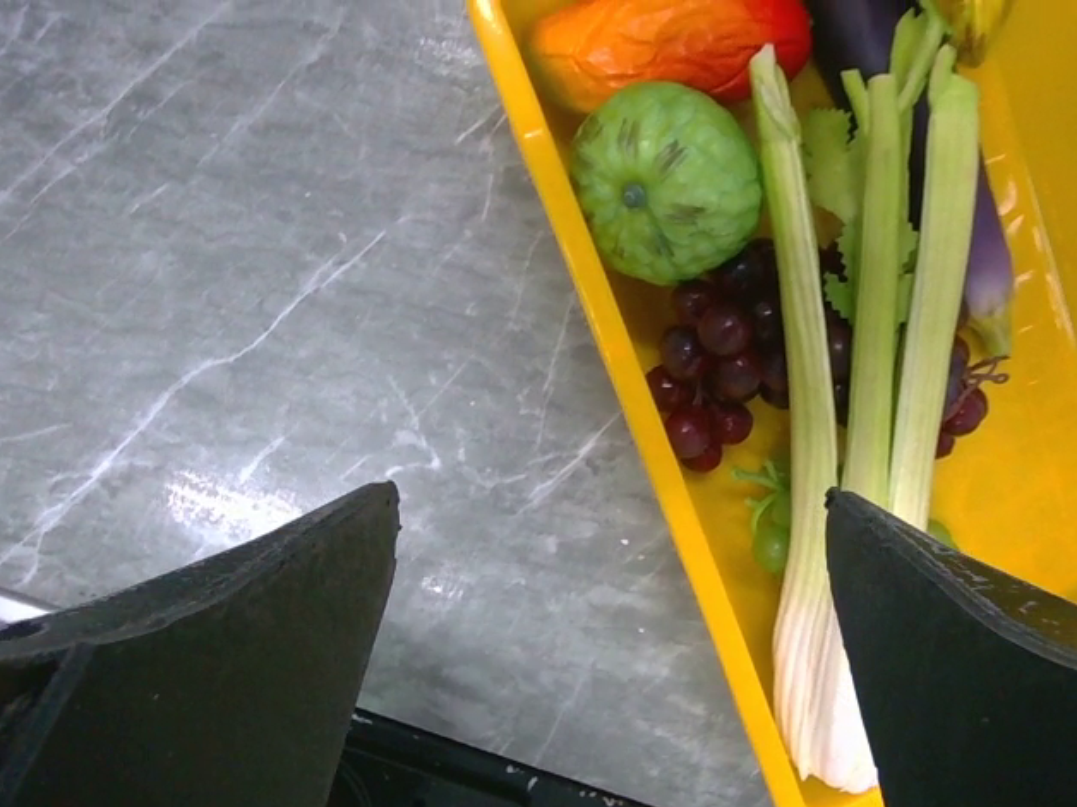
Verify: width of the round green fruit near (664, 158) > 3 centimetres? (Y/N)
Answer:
Y.
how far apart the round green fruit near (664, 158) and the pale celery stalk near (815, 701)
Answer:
About 21.9 centimetres.
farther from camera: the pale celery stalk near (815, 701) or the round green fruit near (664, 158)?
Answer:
That would be the pale celery stalk.
